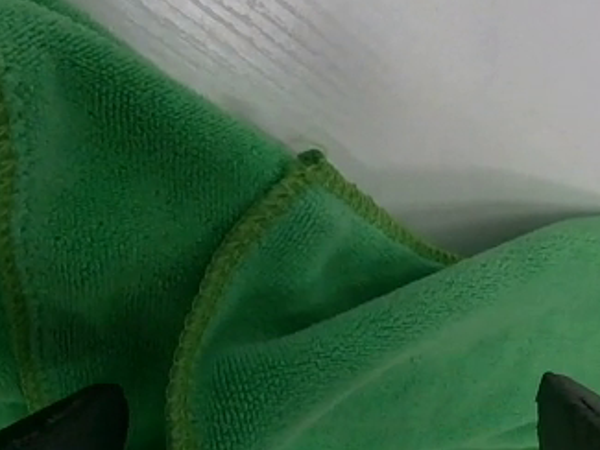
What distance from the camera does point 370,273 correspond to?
0.181 metres

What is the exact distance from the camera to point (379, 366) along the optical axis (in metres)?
0.169

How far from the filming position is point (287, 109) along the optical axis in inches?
6.97

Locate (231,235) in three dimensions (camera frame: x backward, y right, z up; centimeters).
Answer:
(-15.6, -1.4, -0.2)

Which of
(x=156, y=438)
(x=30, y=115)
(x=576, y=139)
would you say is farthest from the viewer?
(x=576, y=139)

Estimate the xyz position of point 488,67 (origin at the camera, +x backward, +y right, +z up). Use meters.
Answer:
(-0.200, 0.051, 0.042)

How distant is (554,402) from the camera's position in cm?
13.0

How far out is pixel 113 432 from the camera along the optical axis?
141 millimetres

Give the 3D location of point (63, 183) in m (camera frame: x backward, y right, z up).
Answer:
(-0.135, -0.042, 0.007)

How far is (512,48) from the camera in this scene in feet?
0.658

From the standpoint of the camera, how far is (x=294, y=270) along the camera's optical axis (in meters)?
0.165

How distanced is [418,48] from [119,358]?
10.4 cm

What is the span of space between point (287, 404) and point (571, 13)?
136mm

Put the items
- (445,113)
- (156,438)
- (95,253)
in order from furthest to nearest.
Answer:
(445,113)
(156,438)
(95,253)

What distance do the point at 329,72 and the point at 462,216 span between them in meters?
0.068

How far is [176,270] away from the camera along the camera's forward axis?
0.154 m

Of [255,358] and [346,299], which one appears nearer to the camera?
[255,358]

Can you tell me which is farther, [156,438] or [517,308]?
[517,308]

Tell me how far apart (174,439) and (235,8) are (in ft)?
0.298

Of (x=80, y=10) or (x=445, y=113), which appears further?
(x=445, y=113)

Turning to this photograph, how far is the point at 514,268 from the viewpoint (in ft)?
0.649

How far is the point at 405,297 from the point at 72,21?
0.092 m

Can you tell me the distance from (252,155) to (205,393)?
0.050m
